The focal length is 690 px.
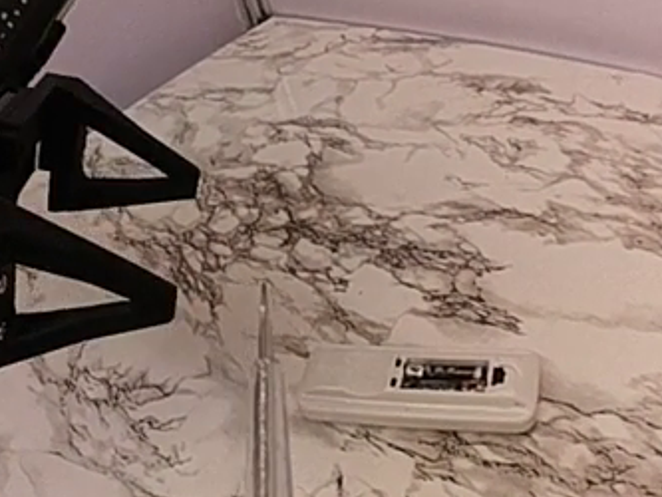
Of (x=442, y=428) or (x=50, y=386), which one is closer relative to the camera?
(x=442, y=428)

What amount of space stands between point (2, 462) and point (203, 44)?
2.211ft

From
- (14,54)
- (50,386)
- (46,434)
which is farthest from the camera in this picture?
(50,386)

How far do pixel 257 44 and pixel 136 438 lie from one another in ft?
1.84

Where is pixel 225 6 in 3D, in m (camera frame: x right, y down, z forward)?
(-0.145, -0.342, 0.922)

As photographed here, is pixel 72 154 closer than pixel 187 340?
Yes

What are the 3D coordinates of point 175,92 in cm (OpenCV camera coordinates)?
(-17.7, -18.0, 76.3)

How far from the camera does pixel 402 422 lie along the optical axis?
35.5 centimetres

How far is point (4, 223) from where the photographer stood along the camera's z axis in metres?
0.20

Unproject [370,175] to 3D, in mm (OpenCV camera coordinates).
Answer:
(32, -58, 546)

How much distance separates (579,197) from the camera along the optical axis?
472mm

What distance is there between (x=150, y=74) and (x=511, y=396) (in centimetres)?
69.4

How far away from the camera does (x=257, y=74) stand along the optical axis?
752 millimetres

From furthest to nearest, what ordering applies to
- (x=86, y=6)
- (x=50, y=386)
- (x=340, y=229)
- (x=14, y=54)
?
(x=86, y=6) → (x=340, y=229) → (x=50, y=386) → (x=14, y=54)

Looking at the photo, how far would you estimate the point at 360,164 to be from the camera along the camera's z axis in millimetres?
563

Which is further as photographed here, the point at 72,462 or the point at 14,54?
the point at 72,462

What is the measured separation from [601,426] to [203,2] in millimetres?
772

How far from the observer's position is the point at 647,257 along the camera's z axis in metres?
0.41

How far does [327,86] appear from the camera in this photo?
68.7cm

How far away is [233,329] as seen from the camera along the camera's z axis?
0.45 meters

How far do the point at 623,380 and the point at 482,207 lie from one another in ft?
0.58

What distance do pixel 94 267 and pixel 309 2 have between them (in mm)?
733

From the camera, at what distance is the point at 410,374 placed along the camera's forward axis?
1.196 ft
